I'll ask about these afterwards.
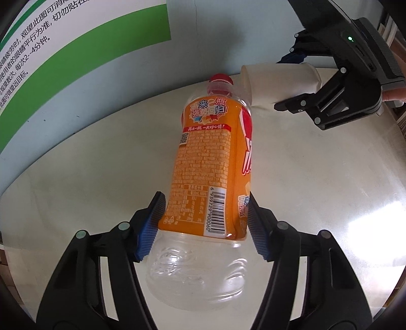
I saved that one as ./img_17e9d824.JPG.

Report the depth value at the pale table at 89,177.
16.1 centimeters
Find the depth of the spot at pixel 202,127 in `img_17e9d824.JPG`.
10.4 centimeters
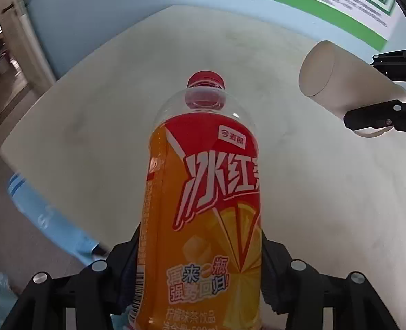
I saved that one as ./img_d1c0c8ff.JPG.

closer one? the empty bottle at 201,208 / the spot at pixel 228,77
the empty bottle at 201,208
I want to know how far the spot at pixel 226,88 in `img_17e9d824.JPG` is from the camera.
12.5 centimeters
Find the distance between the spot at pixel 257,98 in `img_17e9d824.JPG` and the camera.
16.2 centimeters
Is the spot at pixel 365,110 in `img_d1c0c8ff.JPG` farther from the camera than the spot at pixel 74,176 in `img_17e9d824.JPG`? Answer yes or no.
no
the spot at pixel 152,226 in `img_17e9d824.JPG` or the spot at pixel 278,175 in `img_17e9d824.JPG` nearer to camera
the spot at pixel 152,226 in `img_17e9d824.JPG`
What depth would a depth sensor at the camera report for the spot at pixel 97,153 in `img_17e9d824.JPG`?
17.4 centimeters
